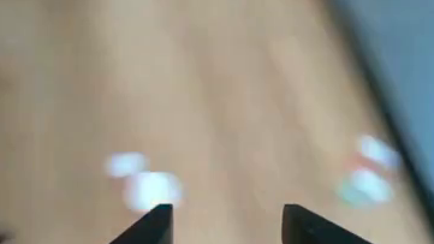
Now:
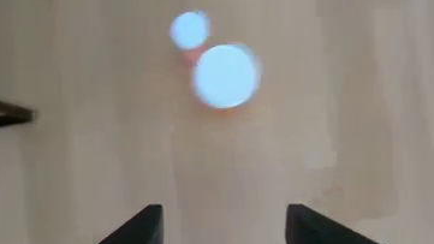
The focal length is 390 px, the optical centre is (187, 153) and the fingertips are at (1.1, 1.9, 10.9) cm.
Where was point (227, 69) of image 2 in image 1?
[151, 188]
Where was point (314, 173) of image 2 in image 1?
out of view
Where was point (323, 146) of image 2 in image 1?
[227, 234]
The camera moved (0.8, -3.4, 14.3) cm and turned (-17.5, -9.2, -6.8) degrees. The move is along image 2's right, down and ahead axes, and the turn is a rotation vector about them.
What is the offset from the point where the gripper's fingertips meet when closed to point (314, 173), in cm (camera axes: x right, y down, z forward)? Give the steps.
Match in image 1: out of view, so can't triangulate
Depth by eye ≈ 34.3 cm
Right of the camera = (x - centre x) * depth / focal length = (314 - 187) * 34.3 / 390 = 11.2 cm
Down from the camera = (y - centre y) * depth / focal length = (173 - 153) * 34.3 / 390 = 1.8 cm
Offset = (right, down, depth) - fingertips = (11.2, 1.8, 34.3) - (1.1, 1.9, 10.9) = (10.1, -0.1, 23.4) cm
Between the fingers? no
